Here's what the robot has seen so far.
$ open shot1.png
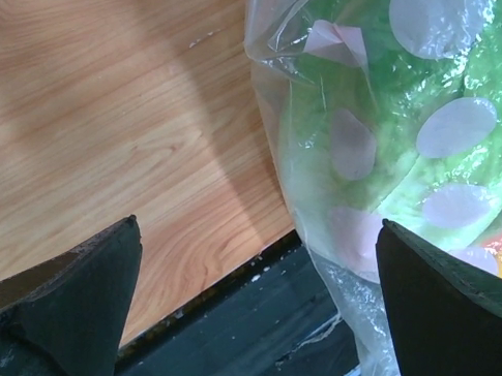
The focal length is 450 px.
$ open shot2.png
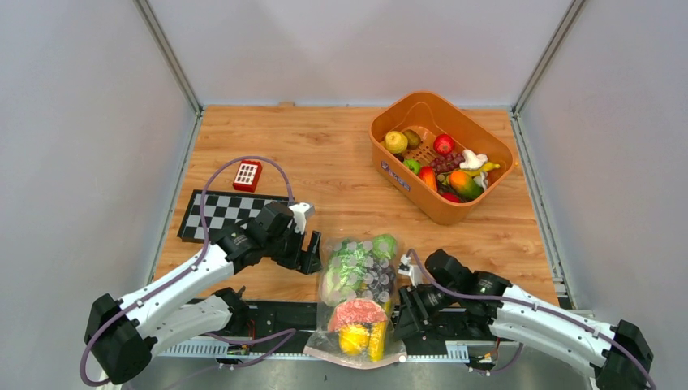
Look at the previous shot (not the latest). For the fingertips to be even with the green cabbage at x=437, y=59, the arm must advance 2.7 cm.
